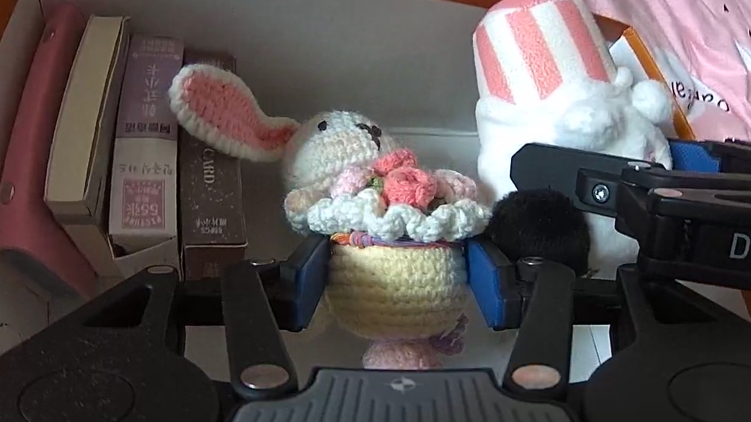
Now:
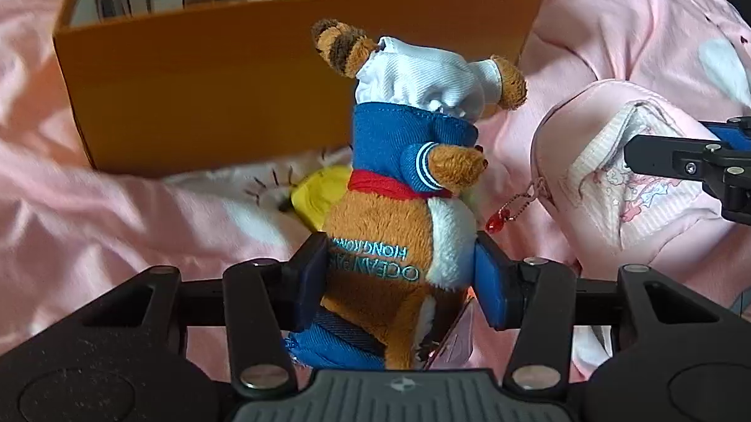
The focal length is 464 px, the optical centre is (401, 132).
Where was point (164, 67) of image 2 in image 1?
out of view
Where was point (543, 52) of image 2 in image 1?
hidden
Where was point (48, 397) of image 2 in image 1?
on the gripper
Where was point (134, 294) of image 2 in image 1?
on the gripper
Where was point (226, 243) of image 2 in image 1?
out of view
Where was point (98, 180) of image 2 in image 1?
out of view
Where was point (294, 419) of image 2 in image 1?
on the gripper
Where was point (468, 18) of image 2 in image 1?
out of view
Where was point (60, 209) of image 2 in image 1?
out of view
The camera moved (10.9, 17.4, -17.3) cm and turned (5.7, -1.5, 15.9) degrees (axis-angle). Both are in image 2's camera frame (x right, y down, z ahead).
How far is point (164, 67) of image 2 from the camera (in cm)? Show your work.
In image 1: out of view, so can't triangulate
Depth by eye ≈ 21.4 cm
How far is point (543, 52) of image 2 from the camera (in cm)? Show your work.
In image 1: hidden, so can't triangulate
Depth by eye ≈ 37.0 cm
